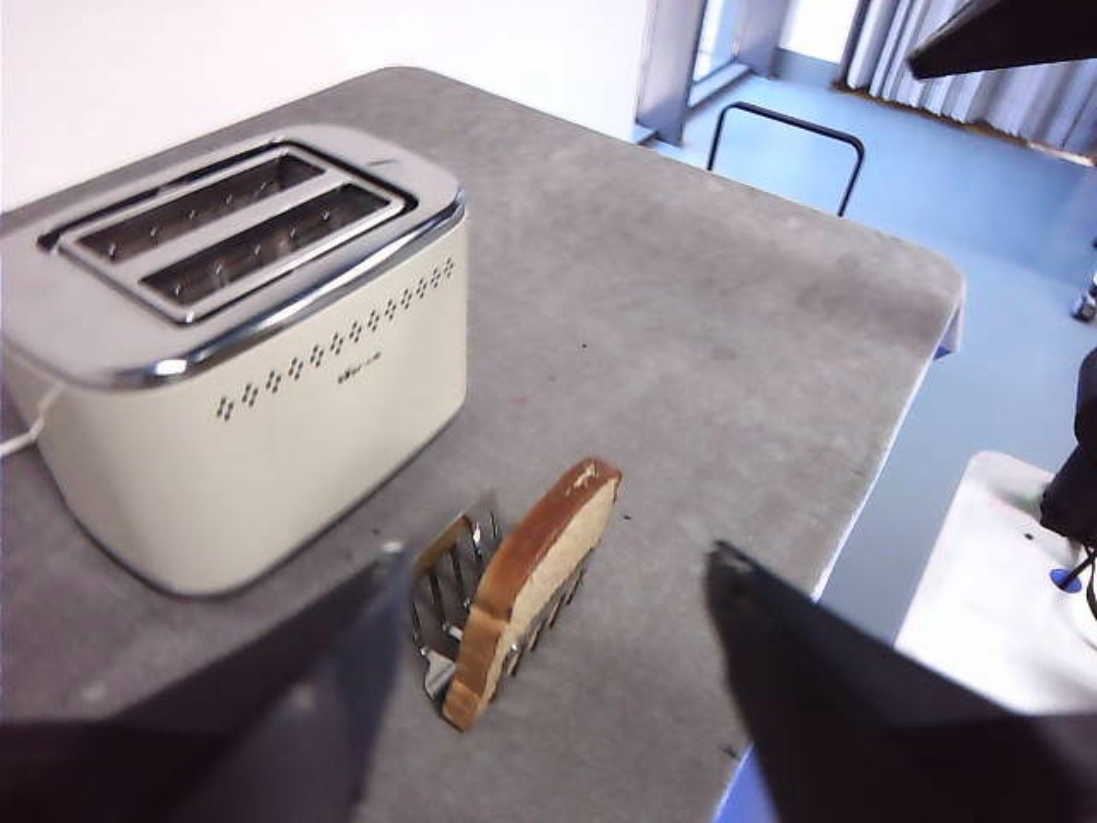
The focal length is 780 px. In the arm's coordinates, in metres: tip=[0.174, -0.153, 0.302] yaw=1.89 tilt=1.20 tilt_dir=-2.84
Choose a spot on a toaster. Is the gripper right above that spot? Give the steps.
Toaster: pixel (242, 343)
Where the gripper would land: below the picture
Offset right in the picture ≈ -0.140 m
Offset up in the picture ≈ 0.205 m
Picture right, in the arm's axes = (cos(yaw), sin(yaw)) = (cos(1.89), sin(1.89)) = (-0.314, 0.949)
Picture up, in the arm's axes = (-sin(yaw), cos(yaw)) = (-0.949, -0.314)
Move = offset right × picture right + offset up × picture up = -0.140 × (-0.314, 0.949) + 0.205 × (-0.949, -0.314) = (-0.151, -0.197) m
Target = tip + move = (0.174, -0.153) + (-0.151, -0.197) = (0.023, -0.350) m
Length of the move = √((-0.151)² + (-0.197)²) = 0.248 m
Lined up (within 0.02 m)? 0.248 ≥ 0.02, so no
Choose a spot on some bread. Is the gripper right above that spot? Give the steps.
Bread: pixel (533, 585)
Where the gripper would land: below the picture
Offset right in the picture ≈ -0.003 m
Offset up in the picture ≈ 0.123 m
Picture right, in the arm's axes = (cos(yaw), sin(yaw)) = (cos(1.89), sin(1.89)) = (-0.314, 0.949)
Picture up, in the arm's axes = (-sin(yaw), cos(yaw)) = (-0.949, -0.314)
Move = offset right × picture right + offset up × picture up = -0.003 × (-0.314, 0.949) + 0.123 × (-0.949, -0.314) = (-0.116, -0.041) m
Target = tip + move = (0.174, -0.153) + (-0.116, -0.041) = (0.058, -0.194) m
Length of the move = √((-0.116)² + (-0.041)²) = 0.123 m
Lined up (within 0.02 m)? 0.123 ≥ 0.02, so no
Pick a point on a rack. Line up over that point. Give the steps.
Rack: pixel (449, 585)
Where the gripper would land: below the picture
Offset right in the picture ≈ -0.054 m
Offset up in the picture ≈ 0.203 m
Picture right, in the arm's axes = (cos(yaw), sin(yaw)) = (cos(1.89), sin(1.89)) = (-0.314, 0.949)
Picture up, in the arm's axes = (-sin(yaw), cos(yaw)) = (-0.949, -0.314)
Move = offset right × picture right + offset up × picture up = -0.054 × (-0.314, 0.949) + 0.203 × (-0.949, -0.314) = (-0.176, -0.115) m
Target = tip + move = (0.174, -0.153) + (-0.176, -0.115) = (-0.002, -0.268) m
Length of the move = √((-0.176)² + (-0.115)²) = 0.210 m
Lined up before moving (within 0.02 m)? 0.210 ≥ 0.02, so no
